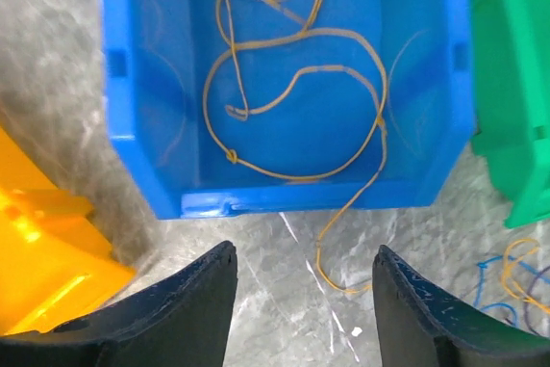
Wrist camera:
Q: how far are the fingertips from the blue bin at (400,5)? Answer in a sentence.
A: From the fingertips, the distance to the blue bin at (400,5) comes to 6.8 in.
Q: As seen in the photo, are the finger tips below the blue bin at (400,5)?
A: Yes.
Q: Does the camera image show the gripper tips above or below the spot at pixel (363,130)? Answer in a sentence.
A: In the camera image, the gripper tips are below the spot at pixel (363,130).
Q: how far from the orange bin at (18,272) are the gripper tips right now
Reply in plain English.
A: Straight-line range from the fingertips to the orange bin at (18,272): 8.8 in.
